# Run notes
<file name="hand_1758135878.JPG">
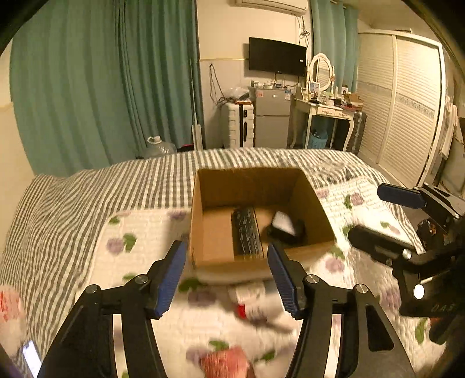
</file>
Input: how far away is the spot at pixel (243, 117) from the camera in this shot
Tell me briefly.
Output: Approximately 1.64 metres.
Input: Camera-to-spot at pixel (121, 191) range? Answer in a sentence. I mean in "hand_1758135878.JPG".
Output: The depth is 0.43 metres.
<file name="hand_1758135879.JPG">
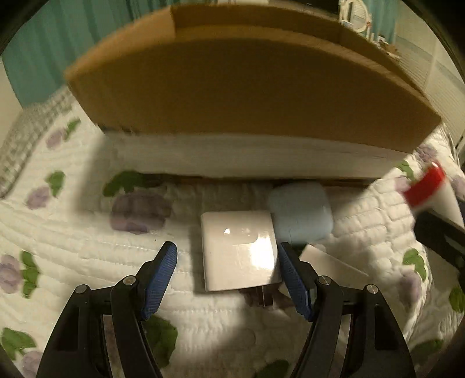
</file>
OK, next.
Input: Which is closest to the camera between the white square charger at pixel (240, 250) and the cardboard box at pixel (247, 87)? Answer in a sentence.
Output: The cardboard box is the nearer one.
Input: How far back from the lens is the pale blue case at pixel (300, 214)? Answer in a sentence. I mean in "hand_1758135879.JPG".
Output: It's roughly 0.12 metres from the lens.
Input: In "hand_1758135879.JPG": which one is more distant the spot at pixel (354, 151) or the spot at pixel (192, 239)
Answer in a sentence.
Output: I'd go with the spot at pixel (192, 239).
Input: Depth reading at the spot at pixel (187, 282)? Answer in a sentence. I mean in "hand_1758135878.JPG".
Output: The depth is 0.29 metres.
